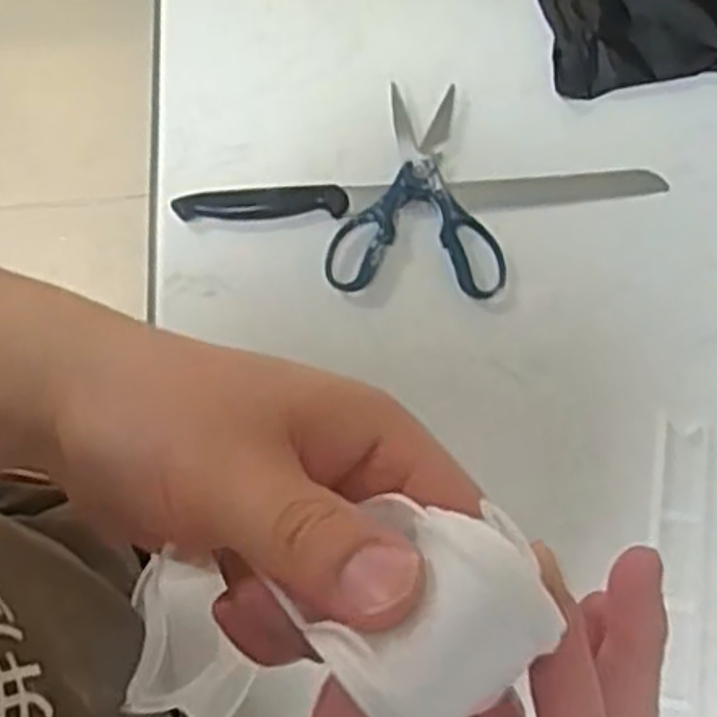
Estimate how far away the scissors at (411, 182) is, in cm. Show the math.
Edges: (453, 87), (453, 275)
Actual size parallel to the image plane ≈ 14.0 cm
Apparent size = 275 - 87 = 188 px
Focal length ≈ 940 px
Depth = focal length * actual size / apparent size = 940 * 14.0 / 188 = 70.0 cm
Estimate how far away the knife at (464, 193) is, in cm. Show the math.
Edges: (171, 208), (667, 186)
Actual size parallel to the image plane ≈ 36.8 cm
Apparent size = sqrt((667 - 171)^2 + (208 - 186)^2) = 496 px
Depth = focal length * actual size / apparent size = 940 * 36.8 / 496 = 69.7 cm
